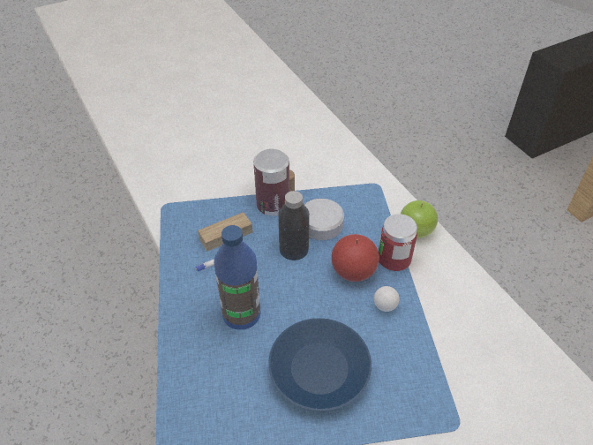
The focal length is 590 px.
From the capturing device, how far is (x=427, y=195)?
222.9cm

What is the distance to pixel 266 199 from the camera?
112.4cm

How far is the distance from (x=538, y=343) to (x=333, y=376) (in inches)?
13.68

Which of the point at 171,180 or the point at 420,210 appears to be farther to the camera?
the point at 171,180

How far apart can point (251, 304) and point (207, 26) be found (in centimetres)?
99.6

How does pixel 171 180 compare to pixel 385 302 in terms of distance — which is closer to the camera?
pixel 385 302

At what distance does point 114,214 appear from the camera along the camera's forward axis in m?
2.161

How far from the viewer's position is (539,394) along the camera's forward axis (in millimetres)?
909

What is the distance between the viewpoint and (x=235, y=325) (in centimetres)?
97.7

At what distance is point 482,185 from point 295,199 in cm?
145.8

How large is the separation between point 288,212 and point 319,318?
18.6 centimetres

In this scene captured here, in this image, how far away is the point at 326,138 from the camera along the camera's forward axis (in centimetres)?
132.5

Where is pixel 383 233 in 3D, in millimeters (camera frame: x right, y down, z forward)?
(151, 19, 1027)

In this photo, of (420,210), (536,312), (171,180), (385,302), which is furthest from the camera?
(536,312)

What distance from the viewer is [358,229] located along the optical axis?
113.7cm

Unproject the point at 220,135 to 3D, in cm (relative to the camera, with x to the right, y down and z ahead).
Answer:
(-17.1, -19.5, 133.0)

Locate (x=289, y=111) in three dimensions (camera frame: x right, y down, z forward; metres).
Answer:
(-0.015, -0.260, 1.390)

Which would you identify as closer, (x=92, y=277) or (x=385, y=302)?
(x=385, y=302)

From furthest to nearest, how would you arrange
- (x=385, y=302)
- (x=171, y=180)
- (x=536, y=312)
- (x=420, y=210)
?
(x=536, y=312) > (x=171, y=180) > (x=420, y=210) > (x=385, y=302)

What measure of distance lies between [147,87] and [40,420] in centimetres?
95.6

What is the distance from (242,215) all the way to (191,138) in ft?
0.972

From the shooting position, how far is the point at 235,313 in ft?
3.113

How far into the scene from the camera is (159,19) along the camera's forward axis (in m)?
1.676
